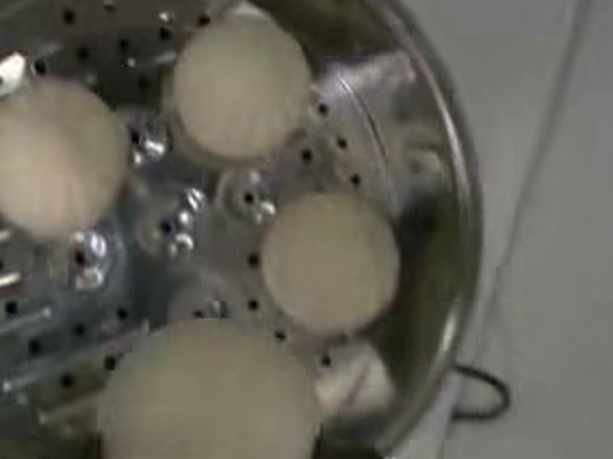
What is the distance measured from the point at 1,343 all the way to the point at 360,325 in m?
0.191

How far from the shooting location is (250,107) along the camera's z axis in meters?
0.374

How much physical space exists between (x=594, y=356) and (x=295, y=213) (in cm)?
26.8

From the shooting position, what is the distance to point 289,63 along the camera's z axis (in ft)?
1.259

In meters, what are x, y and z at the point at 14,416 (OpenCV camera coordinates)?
(-0.147, 0.094, 0.332)

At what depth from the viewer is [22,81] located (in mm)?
366

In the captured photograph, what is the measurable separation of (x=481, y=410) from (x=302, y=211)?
0.980ft

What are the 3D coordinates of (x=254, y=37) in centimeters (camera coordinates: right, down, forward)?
(-2.9, -10.0, 38.0)

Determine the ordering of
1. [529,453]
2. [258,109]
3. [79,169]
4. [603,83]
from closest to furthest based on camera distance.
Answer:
[79,169] → [258,109] → [529,453] → [603,83]

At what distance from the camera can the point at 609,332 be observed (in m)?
0.526

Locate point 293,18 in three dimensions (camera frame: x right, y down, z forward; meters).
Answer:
(-0.009, -0.117, 0.409)

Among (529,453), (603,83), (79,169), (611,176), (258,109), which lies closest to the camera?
(79,169)

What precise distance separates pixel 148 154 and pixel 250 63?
0.235 ft

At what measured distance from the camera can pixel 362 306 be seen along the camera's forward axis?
0.379 metres

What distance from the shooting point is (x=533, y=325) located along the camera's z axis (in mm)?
597

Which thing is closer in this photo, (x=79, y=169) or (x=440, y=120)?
(x=79, y=169)

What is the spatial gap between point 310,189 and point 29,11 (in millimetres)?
181

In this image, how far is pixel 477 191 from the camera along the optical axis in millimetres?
376

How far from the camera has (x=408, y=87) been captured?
0.386 meters

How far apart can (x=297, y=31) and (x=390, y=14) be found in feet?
0.201

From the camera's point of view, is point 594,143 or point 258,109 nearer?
point 258,109

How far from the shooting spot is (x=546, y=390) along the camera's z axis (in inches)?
21.81

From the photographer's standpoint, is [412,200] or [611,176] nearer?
[412,200]
